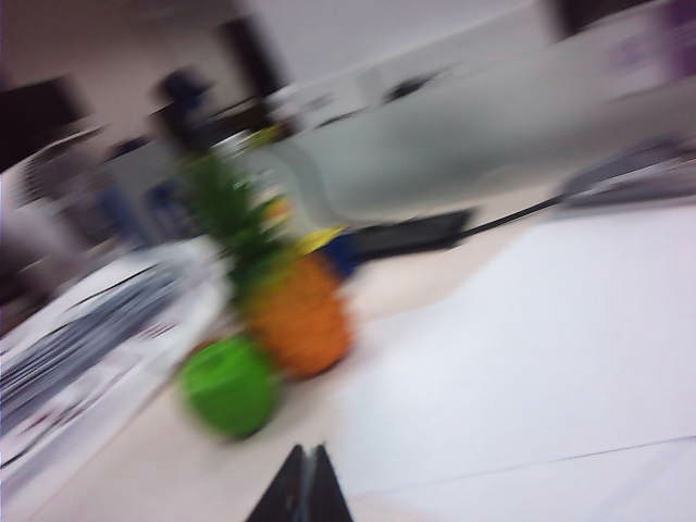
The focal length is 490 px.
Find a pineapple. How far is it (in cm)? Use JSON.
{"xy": [288, 303], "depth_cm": 41.7}
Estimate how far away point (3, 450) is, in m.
0.512
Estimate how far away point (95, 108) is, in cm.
414.2
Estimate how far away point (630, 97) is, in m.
0.555
